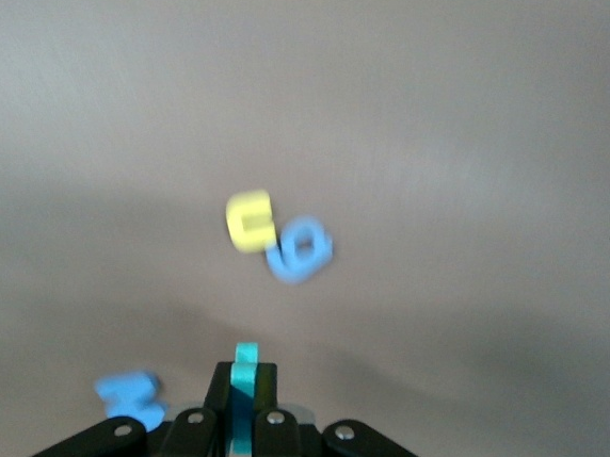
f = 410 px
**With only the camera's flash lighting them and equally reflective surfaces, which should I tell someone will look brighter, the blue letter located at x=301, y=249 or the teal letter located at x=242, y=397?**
the teal letter

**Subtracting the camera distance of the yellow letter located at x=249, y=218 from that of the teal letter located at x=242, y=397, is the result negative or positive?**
negative

